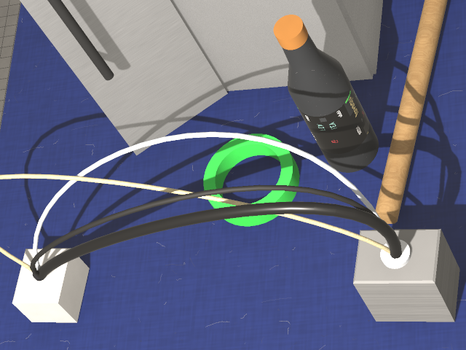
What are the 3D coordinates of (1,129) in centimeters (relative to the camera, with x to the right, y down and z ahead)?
(-28.1, -5.5, 185.5)

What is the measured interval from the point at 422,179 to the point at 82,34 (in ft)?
1.275

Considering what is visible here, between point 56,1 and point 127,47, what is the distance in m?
0.157

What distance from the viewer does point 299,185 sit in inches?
65.71

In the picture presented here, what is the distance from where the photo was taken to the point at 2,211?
1.790 metres

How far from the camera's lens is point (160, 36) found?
1645mm

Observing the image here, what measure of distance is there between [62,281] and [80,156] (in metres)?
0.199

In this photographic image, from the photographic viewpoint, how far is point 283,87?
1.743 meters

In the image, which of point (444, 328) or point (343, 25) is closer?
point (444, 328)

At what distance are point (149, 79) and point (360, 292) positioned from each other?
14.17 inches

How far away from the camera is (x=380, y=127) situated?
1.672m

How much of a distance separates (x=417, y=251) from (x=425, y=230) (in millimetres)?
23

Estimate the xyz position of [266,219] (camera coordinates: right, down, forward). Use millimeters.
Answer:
(37, 48, 1656)

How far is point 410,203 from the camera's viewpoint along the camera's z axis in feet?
5.285

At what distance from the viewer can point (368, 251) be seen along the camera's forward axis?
58.75 inches

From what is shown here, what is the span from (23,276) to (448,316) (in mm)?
467

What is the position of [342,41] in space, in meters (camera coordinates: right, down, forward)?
(0.118, -0.144, 1.651)

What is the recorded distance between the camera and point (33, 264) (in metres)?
1.567

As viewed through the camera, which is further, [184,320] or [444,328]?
[184,320]

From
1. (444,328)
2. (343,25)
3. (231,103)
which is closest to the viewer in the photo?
(444,328)

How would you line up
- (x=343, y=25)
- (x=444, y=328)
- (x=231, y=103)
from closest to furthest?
(x=444, y=328)
(x=343, y=25)
(x=231, y=103)

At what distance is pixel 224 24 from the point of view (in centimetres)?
165.1
